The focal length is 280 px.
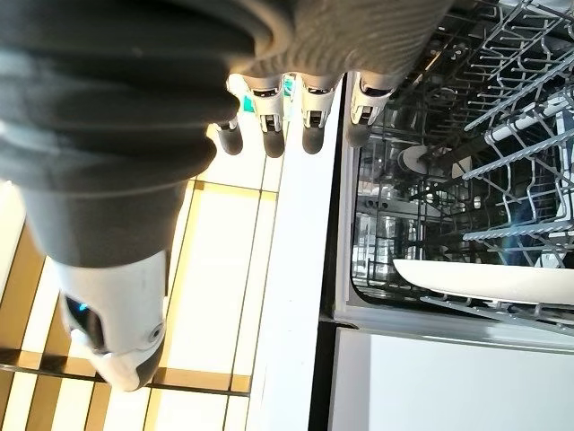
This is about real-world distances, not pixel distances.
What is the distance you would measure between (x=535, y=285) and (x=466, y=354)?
137 mm

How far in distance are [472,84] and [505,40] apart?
67mm

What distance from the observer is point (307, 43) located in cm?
7.0

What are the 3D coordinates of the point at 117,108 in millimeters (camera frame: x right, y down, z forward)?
(-26, -20, 47)

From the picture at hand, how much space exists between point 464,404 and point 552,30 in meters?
0.45

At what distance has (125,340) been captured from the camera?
7.4 cm

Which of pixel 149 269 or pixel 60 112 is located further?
pixel 149 269

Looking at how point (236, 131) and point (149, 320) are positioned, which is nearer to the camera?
point (149, 320)

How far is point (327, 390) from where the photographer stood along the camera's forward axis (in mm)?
282

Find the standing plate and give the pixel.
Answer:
(485,273)

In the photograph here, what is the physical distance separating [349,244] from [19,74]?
1.032 feet

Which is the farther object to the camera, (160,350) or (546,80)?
(546,80)

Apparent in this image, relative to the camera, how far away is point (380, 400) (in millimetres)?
269

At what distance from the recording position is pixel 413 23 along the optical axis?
67 millimetres

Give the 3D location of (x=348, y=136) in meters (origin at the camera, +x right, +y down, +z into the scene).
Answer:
(0.043, -0.054, 0.163)

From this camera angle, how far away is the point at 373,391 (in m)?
0.27

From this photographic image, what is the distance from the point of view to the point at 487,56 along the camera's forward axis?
417 millimetres

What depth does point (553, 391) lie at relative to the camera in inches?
11.75
